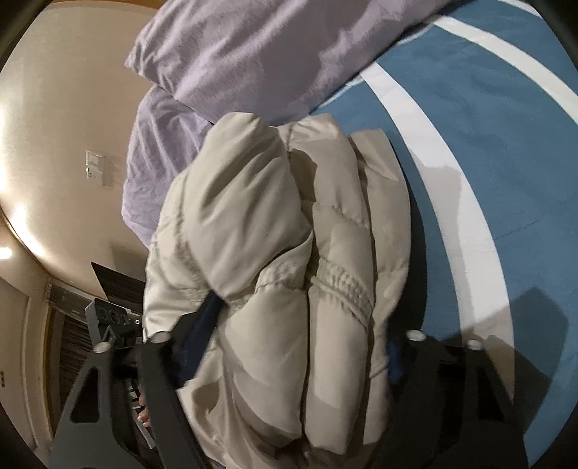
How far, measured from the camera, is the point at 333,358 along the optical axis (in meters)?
0.077

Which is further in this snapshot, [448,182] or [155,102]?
[155,102]

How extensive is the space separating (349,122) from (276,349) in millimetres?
220

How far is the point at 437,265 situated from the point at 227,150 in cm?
12.0

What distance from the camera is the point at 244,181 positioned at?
0.297 ft

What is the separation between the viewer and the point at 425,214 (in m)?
0.115

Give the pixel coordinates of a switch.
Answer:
[94,166]

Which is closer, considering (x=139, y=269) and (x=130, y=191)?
(x=130, y=191)

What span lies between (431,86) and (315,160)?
0.137 metres

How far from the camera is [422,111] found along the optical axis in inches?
5.23

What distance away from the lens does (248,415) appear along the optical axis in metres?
0.071

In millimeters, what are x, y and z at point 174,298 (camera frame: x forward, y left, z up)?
(104, 61, -35)

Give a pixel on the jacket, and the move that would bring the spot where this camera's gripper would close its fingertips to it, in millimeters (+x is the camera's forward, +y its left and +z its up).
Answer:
(246, 202), offset (-41, 18, 49)

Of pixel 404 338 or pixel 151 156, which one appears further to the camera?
pixel 151 156

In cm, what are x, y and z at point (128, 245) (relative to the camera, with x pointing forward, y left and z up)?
(102.0, 90.8, -7.2)

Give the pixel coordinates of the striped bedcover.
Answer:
[488, 126]

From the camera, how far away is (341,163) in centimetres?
11.1

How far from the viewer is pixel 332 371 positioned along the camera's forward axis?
0.074 m

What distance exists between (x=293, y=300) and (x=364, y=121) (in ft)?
0.607

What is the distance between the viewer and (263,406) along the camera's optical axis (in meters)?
0.071
